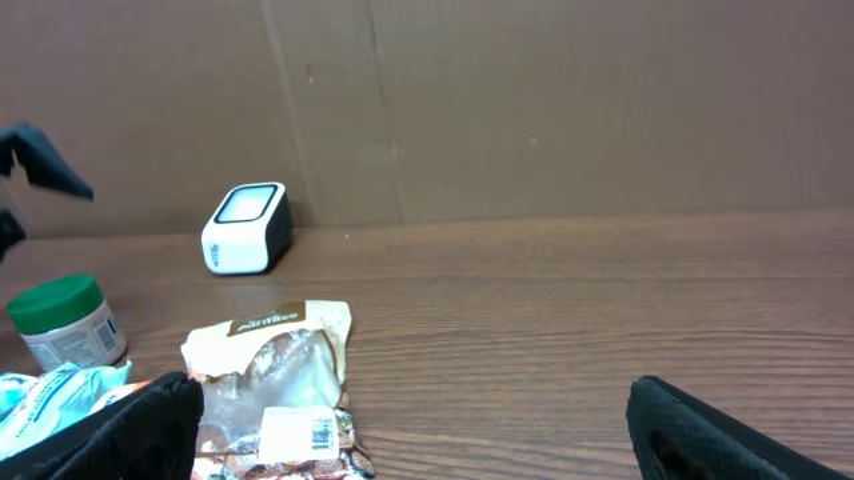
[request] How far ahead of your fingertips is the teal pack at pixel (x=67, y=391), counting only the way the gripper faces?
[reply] Around 188 mm to go.
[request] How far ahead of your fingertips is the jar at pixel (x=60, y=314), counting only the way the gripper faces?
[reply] Around 245 mm to go.
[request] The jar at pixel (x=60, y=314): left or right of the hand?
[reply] Pretty sure it's left.
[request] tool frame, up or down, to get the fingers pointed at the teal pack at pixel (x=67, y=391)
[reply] Go down.
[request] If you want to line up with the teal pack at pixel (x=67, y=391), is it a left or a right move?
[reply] Left for the teal pack at pixel (x=67, y=391).
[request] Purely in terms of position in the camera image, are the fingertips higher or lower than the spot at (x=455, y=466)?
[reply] In the camera image, the fingertips appear higher than the spot at (x=455, y=466).
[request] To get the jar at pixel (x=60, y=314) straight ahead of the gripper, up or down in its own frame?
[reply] It's down.
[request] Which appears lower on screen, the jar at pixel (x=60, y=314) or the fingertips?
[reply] The fingertips are lower in the image.
